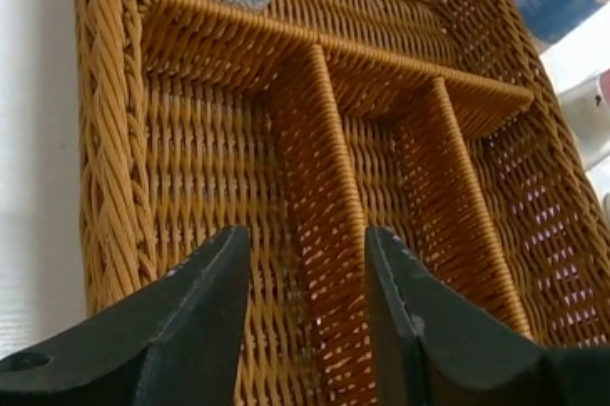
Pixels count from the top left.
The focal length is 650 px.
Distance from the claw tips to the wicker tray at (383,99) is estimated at 24 cm.
